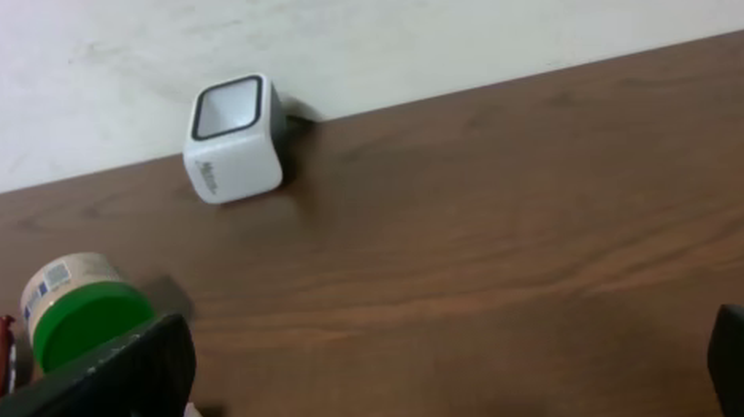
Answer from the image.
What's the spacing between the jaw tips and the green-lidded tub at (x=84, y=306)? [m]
About 0.307 metres.
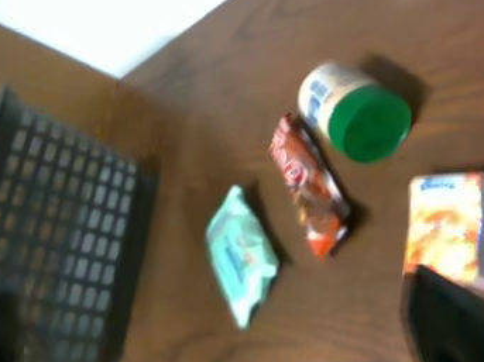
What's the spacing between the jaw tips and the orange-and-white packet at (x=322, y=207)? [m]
About 0.335 metres.
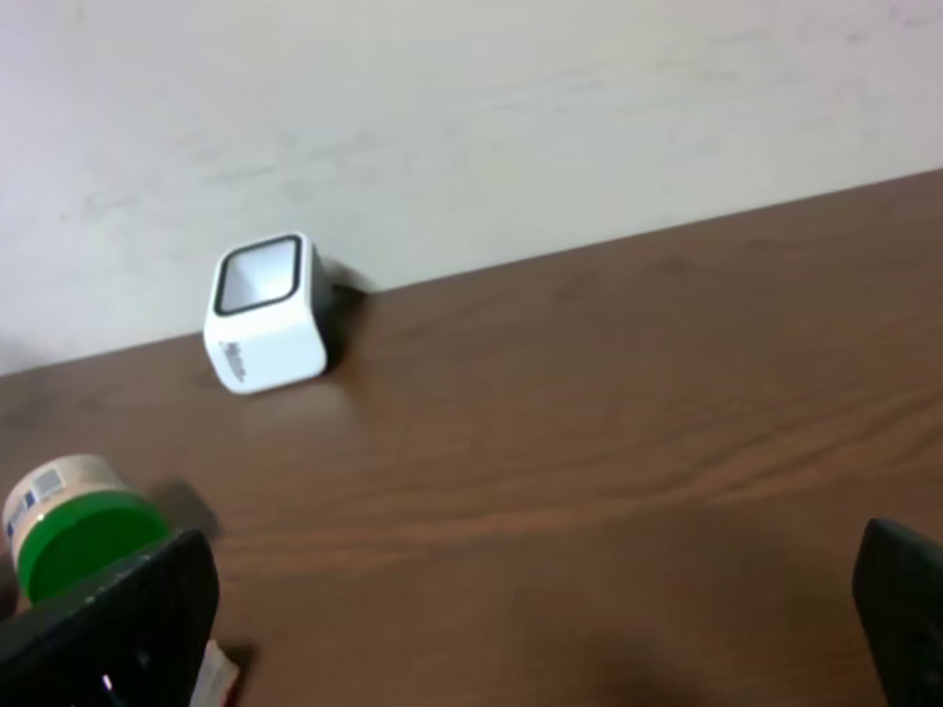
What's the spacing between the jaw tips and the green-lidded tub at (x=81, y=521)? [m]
About 0.315 metres.
